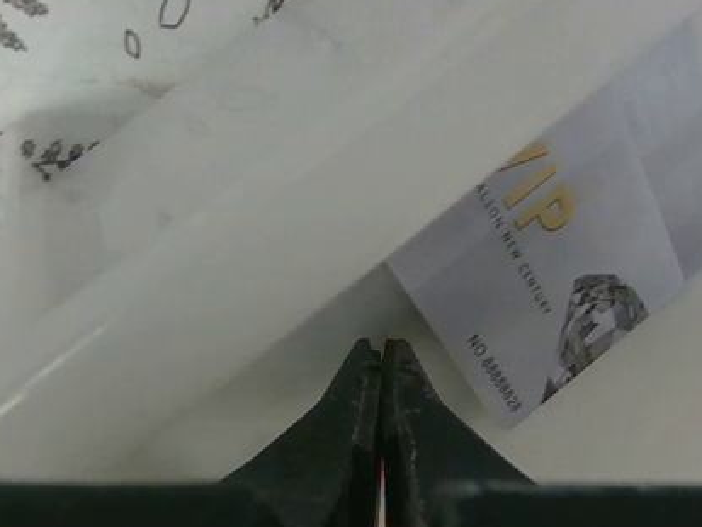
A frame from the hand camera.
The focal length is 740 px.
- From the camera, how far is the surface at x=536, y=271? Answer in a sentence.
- Measured from the camera, the surface at x=536, y=271 is 14.8 centimetres away.
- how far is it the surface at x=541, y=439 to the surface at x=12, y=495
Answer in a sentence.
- The surface at x=541, y=439 and the surface at x=12, y=495 are 13.3 centimetres apart.
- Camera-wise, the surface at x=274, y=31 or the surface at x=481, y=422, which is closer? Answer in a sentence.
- Between the surface at x=274, y=31 and the surface at x=481, y=422, the one closer to the camera is the surface at x=274, y=31.
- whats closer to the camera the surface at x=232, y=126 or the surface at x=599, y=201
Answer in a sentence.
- Comparing how far the surface at x=232, y=126 and the surface at x=599, y=201 are from the camera, the nearer is the surface at x=232, y=126.
